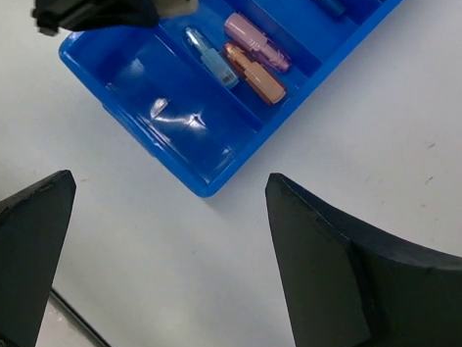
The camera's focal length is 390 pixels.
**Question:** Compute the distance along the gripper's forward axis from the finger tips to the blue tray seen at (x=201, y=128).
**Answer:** approximately 0.195 m

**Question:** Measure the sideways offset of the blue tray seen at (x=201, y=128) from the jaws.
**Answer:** right by 0.025 m

